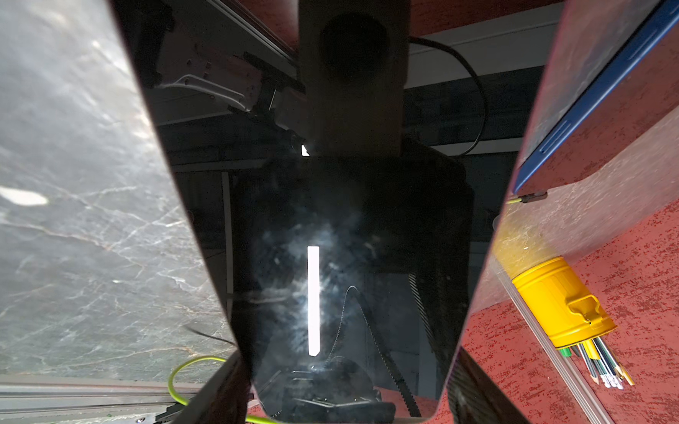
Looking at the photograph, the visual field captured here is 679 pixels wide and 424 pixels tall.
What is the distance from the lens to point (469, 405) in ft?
0.246

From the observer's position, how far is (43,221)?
0.082m

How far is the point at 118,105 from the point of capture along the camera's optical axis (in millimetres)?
64

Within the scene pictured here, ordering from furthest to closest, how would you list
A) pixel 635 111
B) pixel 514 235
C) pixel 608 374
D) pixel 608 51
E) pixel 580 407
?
1. pixel 580 407
2. pixel 608 374
3. pixel 514 235
4. pixel 635 111
5. pixel 608 51

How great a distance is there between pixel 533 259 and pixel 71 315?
0.498 m

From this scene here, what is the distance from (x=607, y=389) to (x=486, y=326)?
269 millimetres

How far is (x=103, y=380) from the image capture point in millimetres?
203

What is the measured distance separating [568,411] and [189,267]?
3.151 feet

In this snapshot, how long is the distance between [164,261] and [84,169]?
53 millimetres

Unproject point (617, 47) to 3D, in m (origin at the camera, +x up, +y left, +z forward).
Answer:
(0.061, -0.110, 0.098)

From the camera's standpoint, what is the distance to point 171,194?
0.088 metres

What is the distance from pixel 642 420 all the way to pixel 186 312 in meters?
0.909

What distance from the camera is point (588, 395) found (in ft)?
2.077

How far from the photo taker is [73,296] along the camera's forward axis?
11.4 cm

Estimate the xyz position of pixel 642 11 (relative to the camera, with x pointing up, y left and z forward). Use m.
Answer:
(0.067, -0.108, 0.088)

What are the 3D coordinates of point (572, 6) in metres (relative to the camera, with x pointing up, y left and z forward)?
(0.061, -0.074, 0.079)

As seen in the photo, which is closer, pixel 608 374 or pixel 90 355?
pixel 90 355

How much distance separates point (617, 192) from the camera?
0.834 ft

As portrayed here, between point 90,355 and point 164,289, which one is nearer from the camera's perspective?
point 164,289

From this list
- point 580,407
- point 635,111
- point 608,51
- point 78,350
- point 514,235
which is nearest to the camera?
point 608,51

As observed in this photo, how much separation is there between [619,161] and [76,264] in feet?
1.091

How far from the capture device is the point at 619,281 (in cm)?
49.1

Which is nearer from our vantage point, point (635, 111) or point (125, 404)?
point (635, 111)
